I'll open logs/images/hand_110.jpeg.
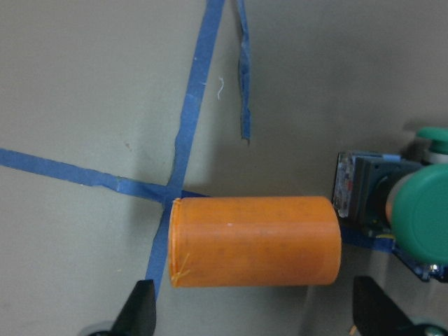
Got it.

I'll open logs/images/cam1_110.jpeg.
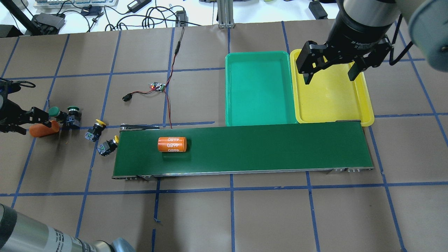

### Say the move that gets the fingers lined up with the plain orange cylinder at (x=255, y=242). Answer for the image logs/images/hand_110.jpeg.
0.002 m right, then 0.024 m up.

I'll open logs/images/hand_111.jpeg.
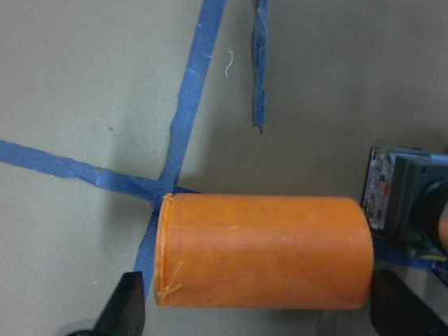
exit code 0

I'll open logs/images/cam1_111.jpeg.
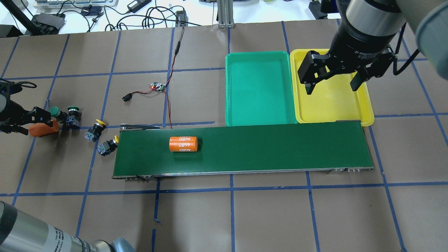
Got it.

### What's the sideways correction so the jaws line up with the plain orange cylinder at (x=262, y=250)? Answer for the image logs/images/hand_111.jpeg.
0.002 m right.

